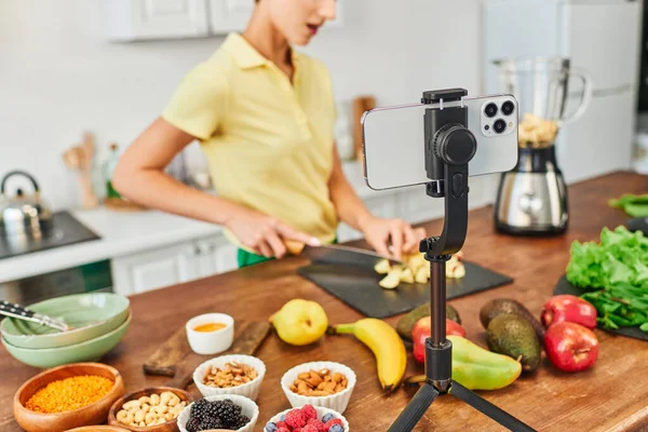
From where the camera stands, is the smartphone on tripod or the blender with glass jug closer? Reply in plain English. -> Between the smartphone on tripod and the blender with glass jug, the one that comes first in depth is the smartphone on tripod.
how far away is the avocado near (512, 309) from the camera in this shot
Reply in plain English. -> In camera coordinates, the avocado near (512, 309) has a depth of 1.52 metres.
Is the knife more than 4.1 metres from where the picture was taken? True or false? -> false
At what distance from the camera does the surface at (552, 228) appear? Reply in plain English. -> From the viewpoint of this photo, the surface at (552, 228) is 1.98 metres away.
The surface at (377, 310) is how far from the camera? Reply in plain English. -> The estimated depth of the surface at (377, 310) from the camera is 1.65 metres.
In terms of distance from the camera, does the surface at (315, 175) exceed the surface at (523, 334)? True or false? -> true
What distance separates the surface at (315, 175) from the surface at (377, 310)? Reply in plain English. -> Measured point to point, the surface at (315, 175) and the surface at (377, 310) are 0.45 metres apart.
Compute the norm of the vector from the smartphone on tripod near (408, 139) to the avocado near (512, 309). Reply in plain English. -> The 3D distance between the smartphone on tripod near (408, 139) and the avocado near (512, 309) comes to 0.39 metres.
